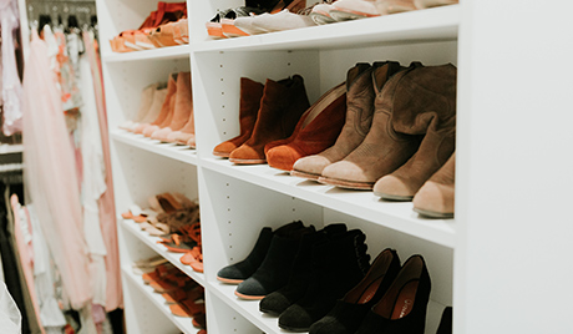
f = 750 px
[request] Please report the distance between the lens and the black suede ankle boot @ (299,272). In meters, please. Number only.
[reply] 1.50
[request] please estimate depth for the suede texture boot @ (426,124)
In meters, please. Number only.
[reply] 1.18
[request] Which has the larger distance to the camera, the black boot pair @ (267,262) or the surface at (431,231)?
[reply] black boot pair @ (267,262)
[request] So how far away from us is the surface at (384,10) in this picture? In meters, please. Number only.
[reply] 1.11
